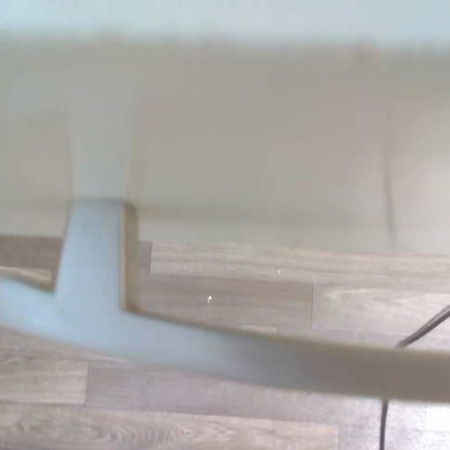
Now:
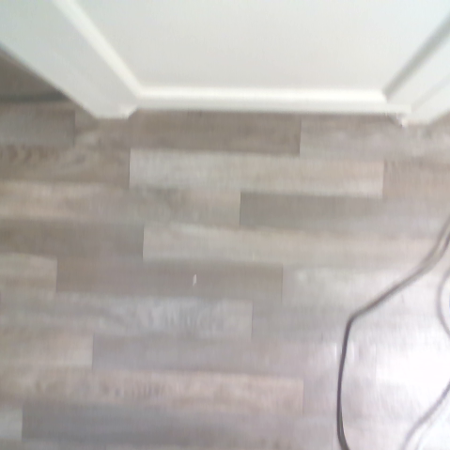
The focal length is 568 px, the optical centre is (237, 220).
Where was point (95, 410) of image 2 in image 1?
out of view
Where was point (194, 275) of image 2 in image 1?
[210, 295]
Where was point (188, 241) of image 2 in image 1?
[203, 255]
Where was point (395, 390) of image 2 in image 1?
[449, 439]
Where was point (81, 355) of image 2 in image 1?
[73, 389]
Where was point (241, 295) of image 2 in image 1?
[264, 319]
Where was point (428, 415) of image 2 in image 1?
out of view
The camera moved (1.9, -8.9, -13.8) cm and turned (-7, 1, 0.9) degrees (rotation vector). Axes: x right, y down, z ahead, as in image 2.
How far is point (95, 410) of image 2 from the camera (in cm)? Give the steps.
Match in image 1: out of view, so can't triangulate
Estimated depth ≈ 101.0 cm
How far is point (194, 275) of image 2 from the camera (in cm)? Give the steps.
Match in image 1: (210, 295)
Lens distortion: small
Without the rotation = (210, 295) rotated by (7, -1, -0.9) degrees = (201, 226)
Disparity in y = 226 - 275 = -49 px
Pixels from centre = 226 - 220 = 6 px
Depth = (focal length * move down - pixels from centre * move ahead) / disparity = (568 * (-8.9) - 6 * (-13.8)) / (-49) = (-5055.2 - (-82.8)) / (-49) = -4972.4 / (-49) = 101.5 cm
